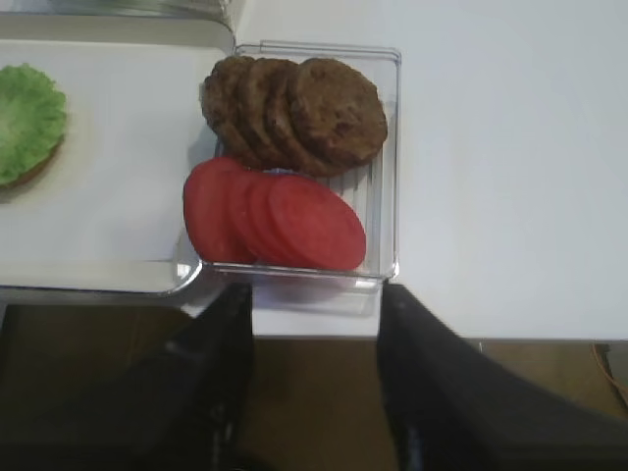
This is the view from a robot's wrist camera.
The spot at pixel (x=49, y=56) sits 441 millimetres from the camera.
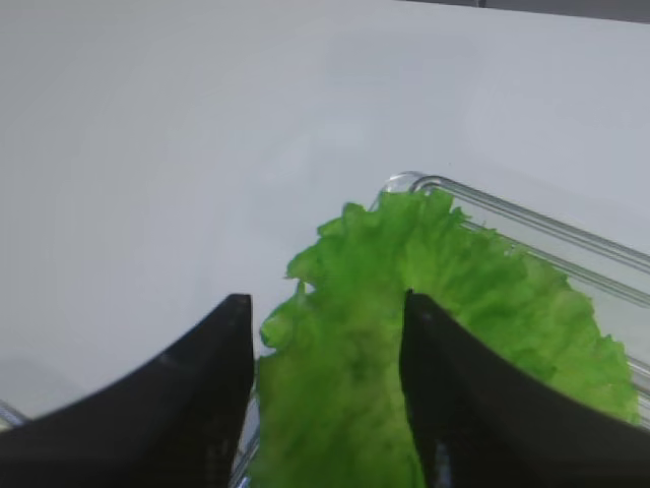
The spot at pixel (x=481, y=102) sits 277 millimetres from the camera.
